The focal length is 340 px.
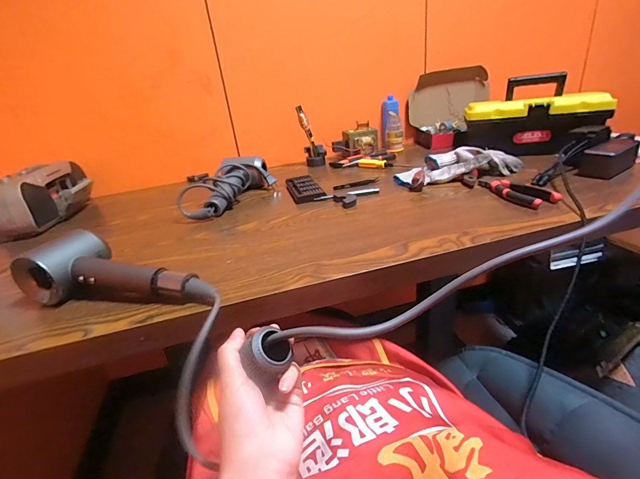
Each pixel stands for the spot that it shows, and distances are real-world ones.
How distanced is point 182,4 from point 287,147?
0.40m

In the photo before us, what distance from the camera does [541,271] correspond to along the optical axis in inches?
44.86

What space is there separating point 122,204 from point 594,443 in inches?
41.39

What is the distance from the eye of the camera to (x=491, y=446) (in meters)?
0.22

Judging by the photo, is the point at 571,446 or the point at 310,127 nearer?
the point at 571,446

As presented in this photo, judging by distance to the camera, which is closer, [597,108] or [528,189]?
[528,189]

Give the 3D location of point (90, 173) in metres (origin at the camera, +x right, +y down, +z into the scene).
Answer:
(-0.622, -0.180, 0.926)

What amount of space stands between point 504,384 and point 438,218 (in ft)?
0.87

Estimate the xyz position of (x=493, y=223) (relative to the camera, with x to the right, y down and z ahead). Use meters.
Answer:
(0.269, -0.024, 0.529)

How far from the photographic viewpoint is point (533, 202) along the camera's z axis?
56.7 cm

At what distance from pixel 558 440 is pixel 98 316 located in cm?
56.7

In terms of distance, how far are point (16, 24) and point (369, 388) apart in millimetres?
1016

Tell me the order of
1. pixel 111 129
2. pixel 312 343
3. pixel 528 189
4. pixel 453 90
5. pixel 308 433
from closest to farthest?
pixel 308 433, pixel 312 343, pixel 528 189, pixel 111 129, pixel 453 90

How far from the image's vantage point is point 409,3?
97.1cm

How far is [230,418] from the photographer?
23.6cm

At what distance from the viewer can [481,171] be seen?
0.75 meters

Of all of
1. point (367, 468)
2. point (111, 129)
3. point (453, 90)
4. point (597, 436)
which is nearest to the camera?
point (367, 468)

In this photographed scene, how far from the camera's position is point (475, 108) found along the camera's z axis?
82.5 cm

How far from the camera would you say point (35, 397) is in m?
0.83

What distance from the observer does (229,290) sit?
444 millimetres

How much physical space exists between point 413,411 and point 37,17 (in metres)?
1.05

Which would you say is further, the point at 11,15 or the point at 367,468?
the point at 11,15

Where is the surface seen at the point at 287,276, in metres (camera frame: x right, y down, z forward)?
(-0.044, 0.049, 0.459)
